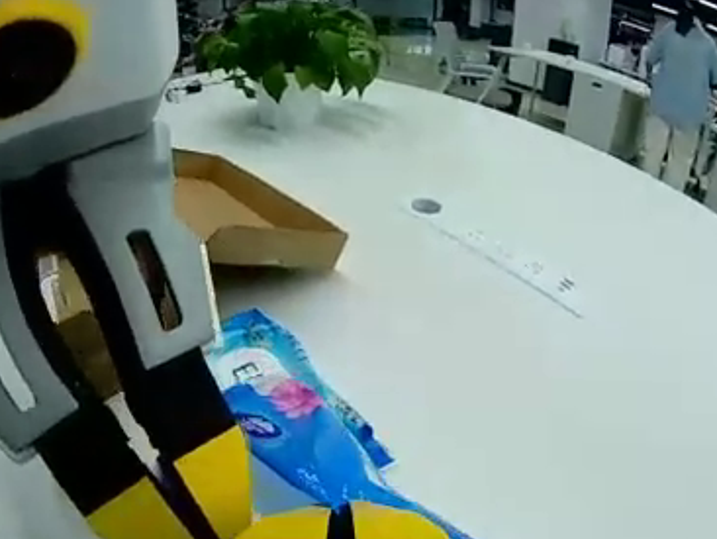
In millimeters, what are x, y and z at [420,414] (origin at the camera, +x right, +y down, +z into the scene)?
(47, 107, 291)

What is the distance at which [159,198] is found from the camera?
101 millimetres

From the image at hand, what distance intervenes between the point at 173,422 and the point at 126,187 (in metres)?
0.062

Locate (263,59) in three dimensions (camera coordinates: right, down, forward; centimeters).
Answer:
(-17.1, -39.8, 69.1)

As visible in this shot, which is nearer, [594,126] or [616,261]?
[616,261]

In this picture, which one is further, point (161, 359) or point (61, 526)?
point (61, 526)

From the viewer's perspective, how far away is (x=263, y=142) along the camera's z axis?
0.774 meters

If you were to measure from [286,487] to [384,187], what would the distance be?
1.683ft

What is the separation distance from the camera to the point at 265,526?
0.273 ft

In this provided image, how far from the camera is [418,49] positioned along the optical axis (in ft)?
16.646

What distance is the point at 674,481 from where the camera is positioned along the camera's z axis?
0.225m

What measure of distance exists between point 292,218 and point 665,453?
43.9cm

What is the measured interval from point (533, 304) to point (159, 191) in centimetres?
37.2

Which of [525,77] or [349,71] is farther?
[525,77]

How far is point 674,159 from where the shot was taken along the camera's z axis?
6.370 feet

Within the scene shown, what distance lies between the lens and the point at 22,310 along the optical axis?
0.072 meters

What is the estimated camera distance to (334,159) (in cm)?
68.0

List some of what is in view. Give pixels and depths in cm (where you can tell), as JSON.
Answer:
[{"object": "potted plant", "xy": [294, 48], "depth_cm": 68.7}, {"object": "shoe box", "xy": [226, 212], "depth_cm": 46.4}, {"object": "blue plastic pack", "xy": [300, 428]}, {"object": "white tabletop", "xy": [633, 389], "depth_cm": 30.1}]
